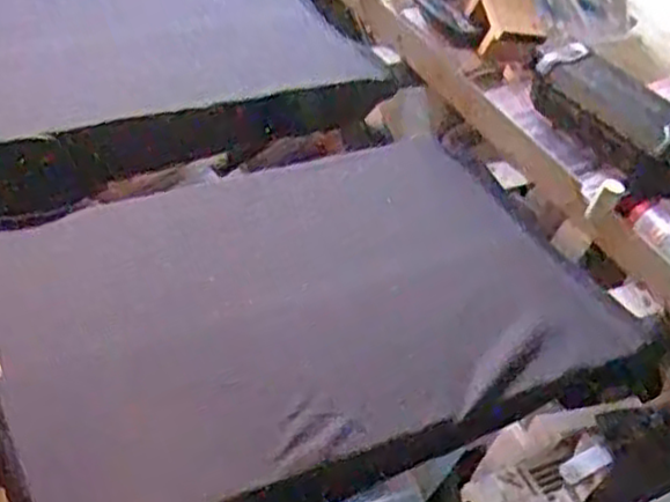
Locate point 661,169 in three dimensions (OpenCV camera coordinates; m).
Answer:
(0.368, -0.089, 1.000)

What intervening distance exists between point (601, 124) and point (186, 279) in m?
0.54

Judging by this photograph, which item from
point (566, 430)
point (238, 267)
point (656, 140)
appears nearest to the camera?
point (238, 267)

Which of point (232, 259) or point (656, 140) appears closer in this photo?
point (232, 259)

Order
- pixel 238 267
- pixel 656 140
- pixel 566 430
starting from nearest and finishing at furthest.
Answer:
pixel 238 267, pixel 656 140, pixel 566 430

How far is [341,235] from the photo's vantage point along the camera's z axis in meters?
0.90

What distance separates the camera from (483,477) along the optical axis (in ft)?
4.10

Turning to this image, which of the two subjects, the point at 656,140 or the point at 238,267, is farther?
the point at 656,140

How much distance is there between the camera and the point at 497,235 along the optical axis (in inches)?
38.84

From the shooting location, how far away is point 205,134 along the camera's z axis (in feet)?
3.92

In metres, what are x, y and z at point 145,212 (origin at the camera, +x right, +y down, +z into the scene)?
(-0.207, -0.041, 0.909)

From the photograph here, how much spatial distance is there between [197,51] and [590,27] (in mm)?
589

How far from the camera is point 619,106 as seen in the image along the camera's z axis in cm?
104.1

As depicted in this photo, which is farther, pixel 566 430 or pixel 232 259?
pixel 566 430

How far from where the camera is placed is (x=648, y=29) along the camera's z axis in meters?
1.37

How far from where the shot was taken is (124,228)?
889mm

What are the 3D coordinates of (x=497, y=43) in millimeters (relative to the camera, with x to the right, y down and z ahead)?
(214, -274, 1182)

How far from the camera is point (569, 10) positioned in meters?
1.30

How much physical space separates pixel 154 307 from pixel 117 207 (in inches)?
5.52

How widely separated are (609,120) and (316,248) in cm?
41.2

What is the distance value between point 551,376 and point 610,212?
264mm

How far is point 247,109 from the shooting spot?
1148 millimetres

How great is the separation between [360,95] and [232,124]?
250 millimetres
